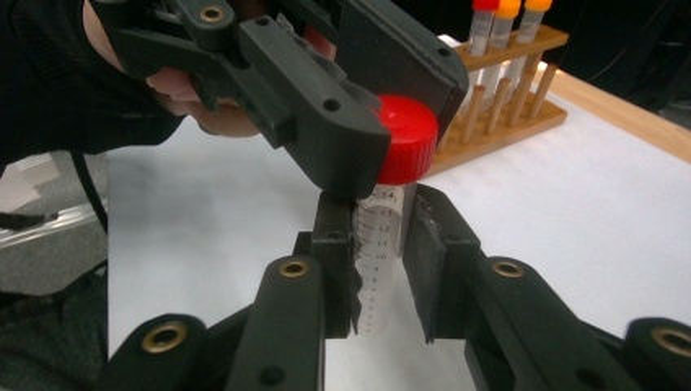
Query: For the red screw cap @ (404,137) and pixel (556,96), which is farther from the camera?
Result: pixel (556,96)
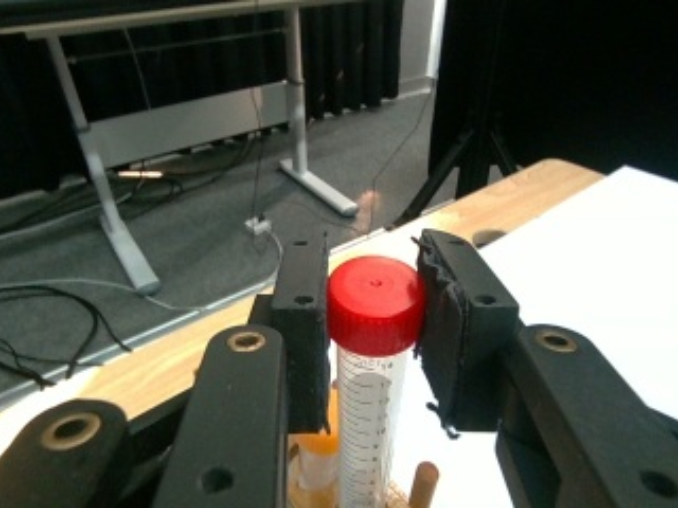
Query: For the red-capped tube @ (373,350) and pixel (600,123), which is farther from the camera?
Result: pixel (600,123)
